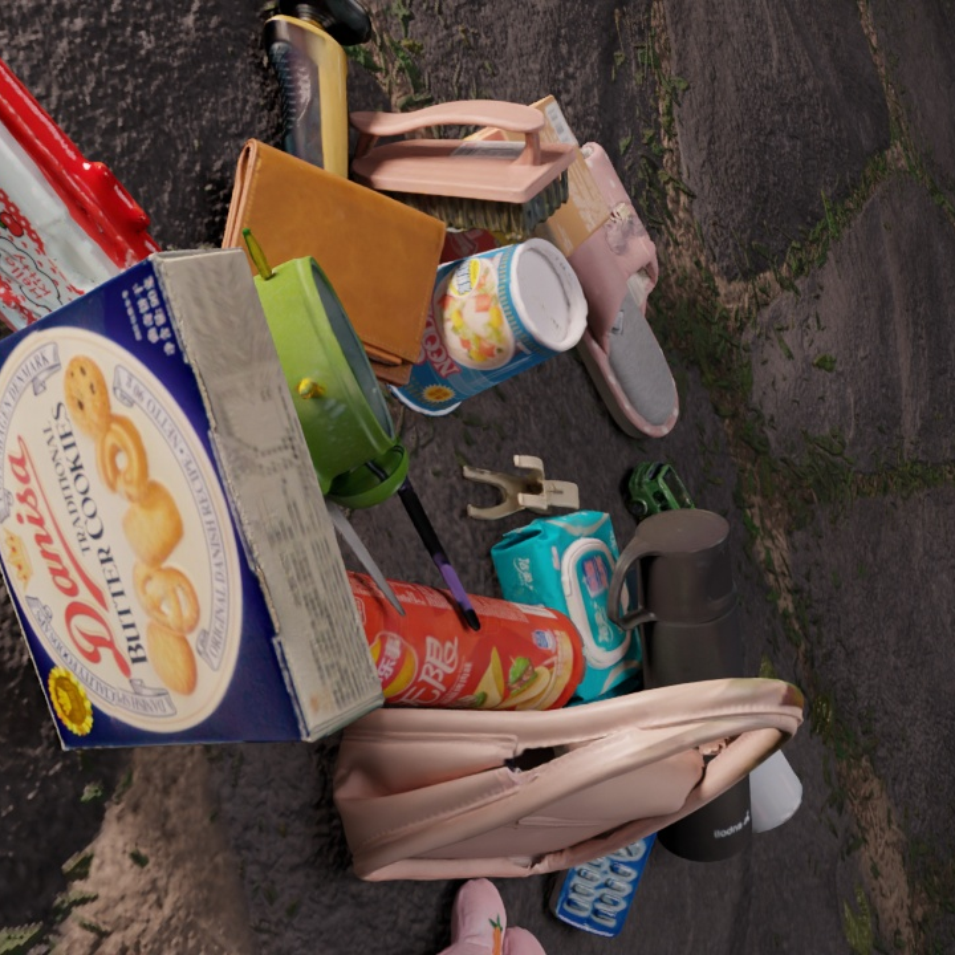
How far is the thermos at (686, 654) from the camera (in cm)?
81.5
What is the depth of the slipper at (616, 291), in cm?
93.6
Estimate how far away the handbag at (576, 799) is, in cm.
64.2
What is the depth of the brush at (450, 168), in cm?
73.9
